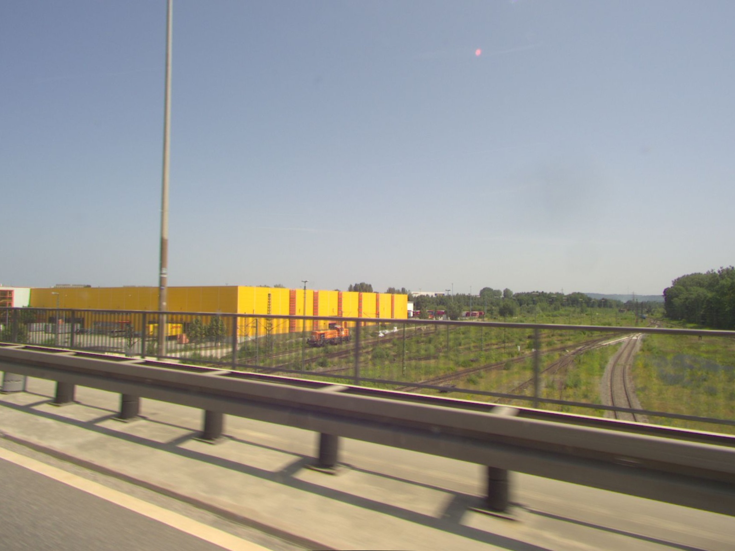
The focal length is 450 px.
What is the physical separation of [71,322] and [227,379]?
51376 millimetres

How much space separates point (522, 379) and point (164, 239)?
195 ft

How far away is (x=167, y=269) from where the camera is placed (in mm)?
9235

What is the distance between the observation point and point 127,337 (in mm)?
9220

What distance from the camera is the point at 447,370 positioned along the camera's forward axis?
224 ft

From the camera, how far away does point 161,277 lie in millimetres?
9120

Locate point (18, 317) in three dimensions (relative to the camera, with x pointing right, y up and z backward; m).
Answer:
(-8.87, -1.03, -11.26)

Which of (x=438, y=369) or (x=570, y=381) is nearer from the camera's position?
(x=570, y=381)

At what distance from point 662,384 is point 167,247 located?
67.6 m

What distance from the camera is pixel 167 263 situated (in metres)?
9.23

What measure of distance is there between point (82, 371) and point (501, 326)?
4798mm

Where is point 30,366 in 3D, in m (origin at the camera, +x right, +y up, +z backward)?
(-4.06, -1.06, -5.32)

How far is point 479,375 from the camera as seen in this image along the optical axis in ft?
205

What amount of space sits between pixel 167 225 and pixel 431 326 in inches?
241

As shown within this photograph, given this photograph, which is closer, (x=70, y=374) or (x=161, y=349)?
(x=70, y=374)

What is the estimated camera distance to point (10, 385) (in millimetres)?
6028

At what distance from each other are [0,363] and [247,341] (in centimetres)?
330

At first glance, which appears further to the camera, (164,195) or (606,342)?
(164,195)

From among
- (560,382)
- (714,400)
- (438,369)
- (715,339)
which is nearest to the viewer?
(715,339)

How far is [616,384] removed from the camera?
60073 mm

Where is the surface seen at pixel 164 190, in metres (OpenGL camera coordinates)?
(-4.20, 1.68, -9.26)

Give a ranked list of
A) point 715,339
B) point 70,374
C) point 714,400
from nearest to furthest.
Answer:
point 715,339, point 70,374, point 714,400

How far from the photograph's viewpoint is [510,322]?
5.27m
